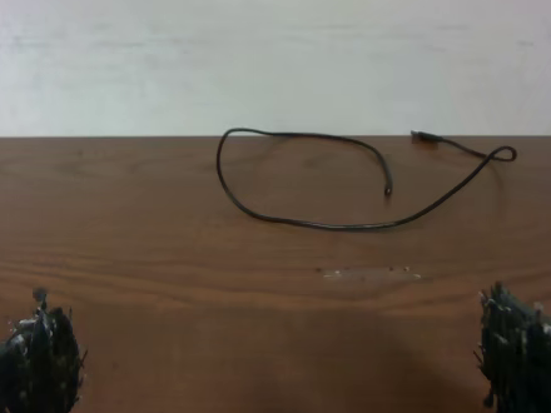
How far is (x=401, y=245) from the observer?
1.262 feet

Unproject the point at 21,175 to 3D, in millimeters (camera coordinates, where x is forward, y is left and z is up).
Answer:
(533, 338, 41)

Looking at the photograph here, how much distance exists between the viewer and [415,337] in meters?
0.298

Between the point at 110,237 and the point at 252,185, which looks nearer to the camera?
the point at 110,237

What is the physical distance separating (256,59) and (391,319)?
39.2 centimetres

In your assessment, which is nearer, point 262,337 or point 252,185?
point 262,337

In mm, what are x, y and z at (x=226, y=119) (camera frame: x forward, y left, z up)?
(601, 74, 130)

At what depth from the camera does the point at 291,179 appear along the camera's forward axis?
499 millimetres

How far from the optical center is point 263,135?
0.611 metres

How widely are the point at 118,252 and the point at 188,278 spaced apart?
0.281ft

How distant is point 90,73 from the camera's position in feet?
1.897

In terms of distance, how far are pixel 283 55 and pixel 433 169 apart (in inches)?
9.76

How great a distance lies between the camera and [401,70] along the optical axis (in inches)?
21.54

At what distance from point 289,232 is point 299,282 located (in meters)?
0.073

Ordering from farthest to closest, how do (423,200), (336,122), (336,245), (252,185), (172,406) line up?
(336,122) > (252,185) > (423,200) > (336,245) > (172,406)

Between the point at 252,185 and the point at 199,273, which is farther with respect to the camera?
the point at 252,185

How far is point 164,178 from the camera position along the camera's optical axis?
0.514 metres

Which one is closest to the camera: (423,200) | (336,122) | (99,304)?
(99,304)

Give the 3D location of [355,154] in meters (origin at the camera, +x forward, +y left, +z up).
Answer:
(0.548, -0.107, 0.070)

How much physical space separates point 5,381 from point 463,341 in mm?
294

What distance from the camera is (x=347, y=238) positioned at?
0.397m

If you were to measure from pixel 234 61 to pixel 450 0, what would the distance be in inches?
11.22

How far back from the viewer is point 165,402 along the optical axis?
0.862 feet
